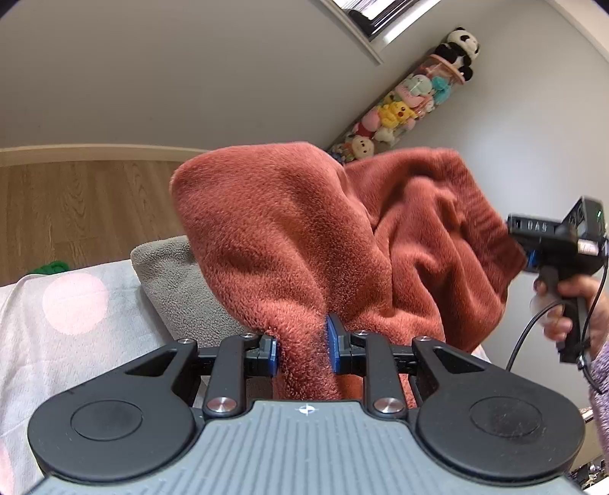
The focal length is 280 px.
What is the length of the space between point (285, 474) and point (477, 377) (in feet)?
0.189

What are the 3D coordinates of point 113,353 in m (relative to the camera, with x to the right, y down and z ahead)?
(-0.162, 0.084, 0.189)

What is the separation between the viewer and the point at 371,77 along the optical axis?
1.304 m

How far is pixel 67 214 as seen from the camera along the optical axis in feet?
2.018

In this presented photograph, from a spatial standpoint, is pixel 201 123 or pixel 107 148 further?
pixel 201 123

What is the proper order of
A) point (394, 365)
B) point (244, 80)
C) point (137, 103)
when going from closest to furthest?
point (394, 365), point (137, 103), point (244, 80)

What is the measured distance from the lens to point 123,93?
2.183ft

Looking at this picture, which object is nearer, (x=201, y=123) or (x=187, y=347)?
(x=187, y=347)

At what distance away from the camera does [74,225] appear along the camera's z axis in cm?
62.2

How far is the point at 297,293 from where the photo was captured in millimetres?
132

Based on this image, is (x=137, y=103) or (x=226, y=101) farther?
(x=226, y=101)

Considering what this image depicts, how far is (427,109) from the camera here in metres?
1.400

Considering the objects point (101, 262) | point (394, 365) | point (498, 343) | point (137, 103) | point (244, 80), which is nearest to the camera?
point (394, 365)

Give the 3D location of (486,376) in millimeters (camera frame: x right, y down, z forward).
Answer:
(52, 35, 64)

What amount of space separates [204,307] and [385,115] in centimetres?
160.6

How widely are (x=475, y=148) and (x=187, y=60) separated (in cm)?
157.6

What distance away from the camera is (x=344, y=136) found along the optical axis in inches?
66.24

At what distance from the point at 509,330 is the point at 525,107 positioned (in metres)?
1.410

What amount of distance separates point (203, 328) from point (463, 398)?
0.668 ft

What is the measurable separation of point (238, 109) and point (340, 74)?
538 mm

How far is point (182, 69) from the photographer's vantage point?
2.397 feet

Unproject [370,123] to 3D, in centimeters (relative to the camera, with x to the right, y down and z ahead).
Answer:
(39.3, -77.8, 153.9)

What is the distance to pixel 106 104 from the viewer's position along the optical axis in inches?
25.50
